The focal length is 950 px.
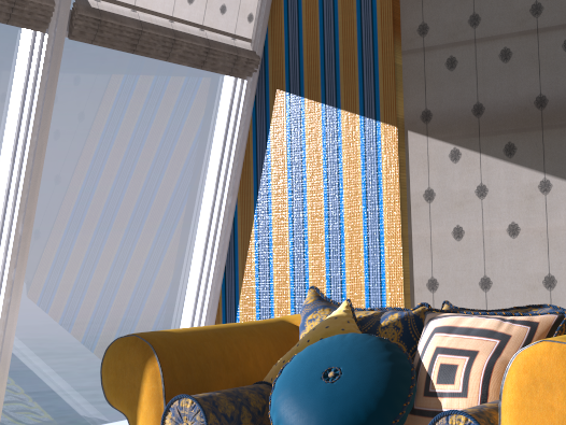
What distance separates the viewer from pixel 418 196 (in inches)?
200

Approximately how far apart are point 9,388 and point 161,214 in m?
6.69

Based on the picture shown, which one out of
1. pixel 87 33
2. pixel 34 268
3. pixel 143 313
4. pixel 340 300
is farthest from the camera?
pixel 143 313

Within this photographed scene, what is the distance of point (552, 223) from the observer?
15.1 feet

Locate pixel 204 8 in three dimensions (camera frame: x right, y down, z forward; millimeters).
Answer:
(-426, -1127, 5310)

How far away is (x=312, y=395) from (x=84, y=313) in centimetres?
2710

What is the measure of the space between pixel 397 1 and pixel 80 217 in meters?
24.9

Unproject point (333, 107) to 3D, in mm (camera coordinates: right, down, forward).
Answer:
(283, -598, 5401)

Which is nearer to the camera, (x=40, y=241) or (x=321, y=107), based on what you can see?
(x=321, y=107)

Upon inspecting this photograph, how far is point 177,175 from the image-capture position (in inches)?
1217

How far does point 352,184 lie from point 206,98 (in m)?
26.6

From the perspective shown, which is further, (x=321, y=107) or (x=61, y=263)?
(x=61, y=263)

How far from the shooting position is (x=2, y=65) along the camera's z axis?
2821 cm

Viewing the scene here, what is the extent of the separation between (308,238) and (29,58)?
1805 mm

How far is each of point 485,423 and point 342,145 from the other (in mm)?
3013

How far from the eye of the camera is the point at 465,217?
16.1 ft

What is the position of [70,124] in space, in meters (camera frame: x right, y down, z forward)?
(-6.22, -2.63, 29.13)

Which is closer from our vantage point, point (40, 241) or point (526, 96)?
point (526, 96)

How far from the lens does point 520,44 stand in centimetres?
474

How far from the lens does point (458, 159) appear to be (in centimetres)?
494

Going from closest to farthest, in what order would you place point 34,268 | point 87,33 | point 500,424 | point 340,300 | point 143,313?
point 500,424, point 87,33, point 340,300, point 34,268, point 143,313

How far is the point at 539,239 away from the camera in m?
4.65

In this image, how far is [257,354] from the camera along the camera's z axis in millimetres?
3602
